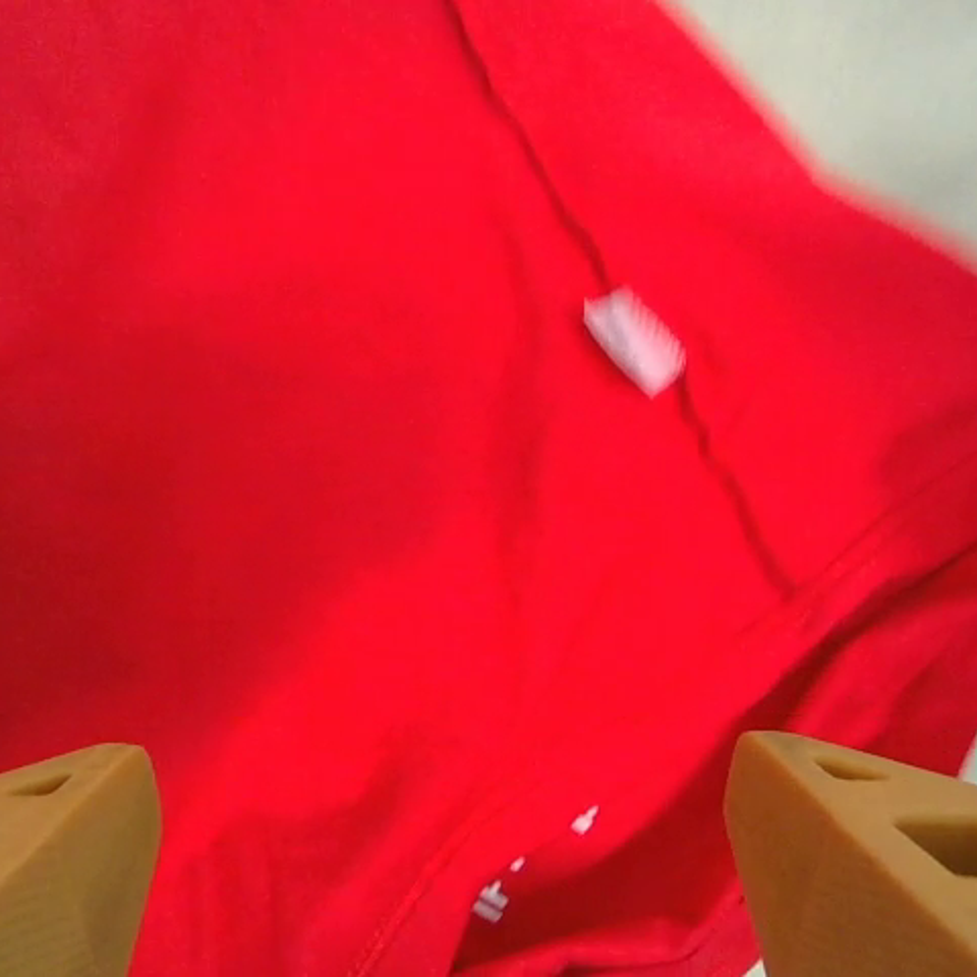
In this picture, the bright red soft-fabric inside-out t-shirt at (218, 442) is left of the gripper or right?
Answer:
left
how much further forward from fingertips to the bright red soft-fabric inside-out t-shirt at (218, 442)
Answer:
approximately 121 millimeters
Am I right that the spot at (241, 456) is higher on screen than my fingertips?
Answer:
yes
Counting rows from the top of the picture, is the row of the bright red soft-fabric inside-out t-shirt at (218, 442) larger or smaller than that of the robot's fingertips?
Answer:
smaller
